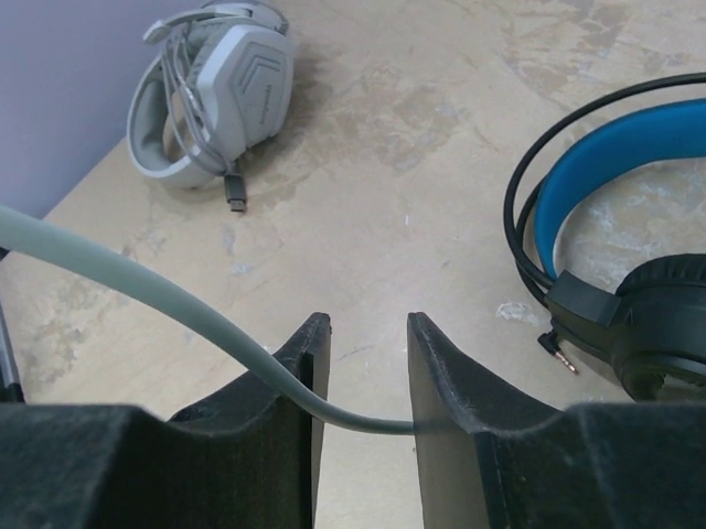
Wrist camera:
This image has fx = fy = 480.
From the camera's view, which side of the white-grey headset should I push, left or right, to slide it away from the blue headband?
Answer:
Right.
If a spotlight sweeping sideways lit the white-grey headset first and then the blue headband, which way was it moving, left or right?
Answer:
Right.
